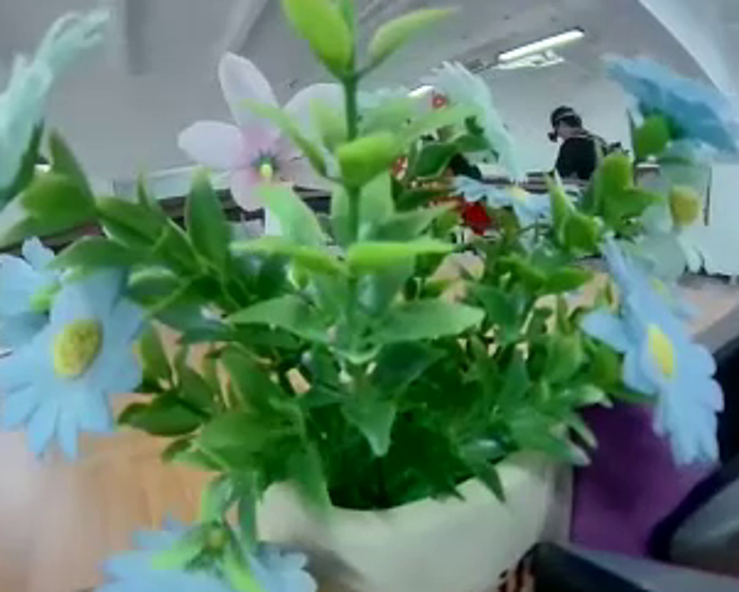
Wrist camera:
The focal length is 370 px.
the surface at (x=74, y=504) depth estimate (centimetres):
19
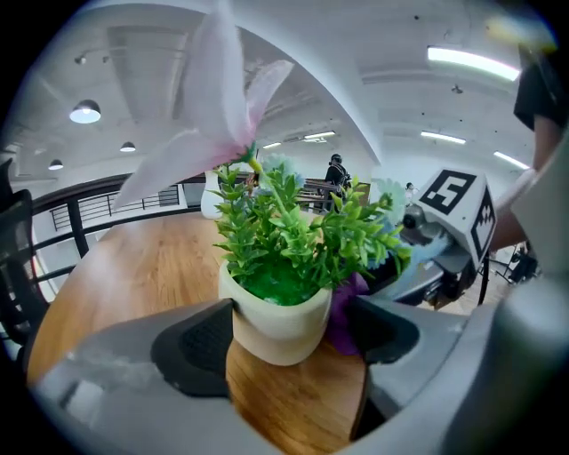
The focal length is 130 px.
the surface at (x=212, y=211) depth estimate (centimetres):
53
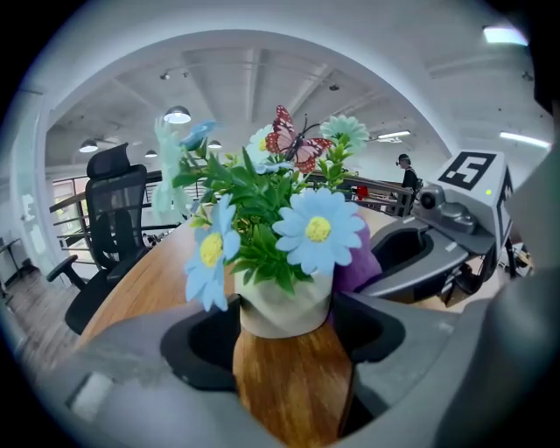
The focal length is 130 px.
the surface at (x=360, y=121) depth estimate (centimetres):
345
